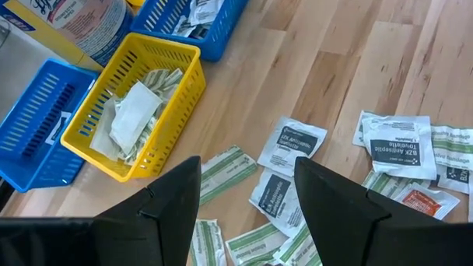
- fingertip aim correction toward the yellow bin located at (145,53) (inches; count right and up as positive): [-4, +1]
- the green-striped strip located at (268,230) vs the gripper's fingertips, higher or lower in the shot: lower
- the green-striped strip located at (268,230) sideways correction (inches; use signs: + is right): +1
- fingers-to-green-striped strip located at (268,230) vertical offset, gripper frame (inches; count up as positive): -4
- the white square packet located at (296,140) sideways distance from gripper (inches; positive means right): +2
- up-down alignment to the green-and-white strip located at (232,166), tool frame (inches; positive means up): -3
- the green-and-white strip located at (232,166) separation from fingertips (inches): 6
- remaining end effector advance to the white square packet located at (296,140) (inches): 5
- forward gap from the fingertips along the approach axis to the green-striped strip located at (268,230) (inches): 3
